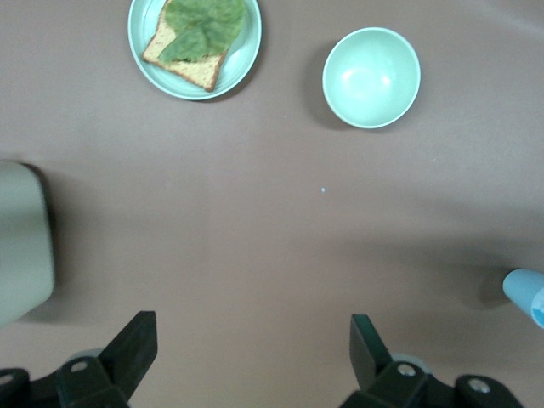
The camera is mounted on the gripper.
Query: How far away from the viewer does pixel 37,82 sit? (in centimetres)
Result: It's roughly 52.9 cm from the lens.
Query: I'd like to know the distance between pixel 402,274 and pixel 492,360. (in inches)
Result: About 9.2 in, straight-line.
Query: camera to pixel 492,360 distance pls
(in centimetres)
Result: About 58.1 cm.
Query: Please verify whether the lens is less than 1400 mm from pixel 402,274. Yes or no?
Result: yes
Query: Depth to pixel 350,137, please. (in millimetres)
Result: 526 mm, roughly.
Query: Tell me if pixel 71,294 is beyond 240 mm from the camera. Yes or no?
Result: yes
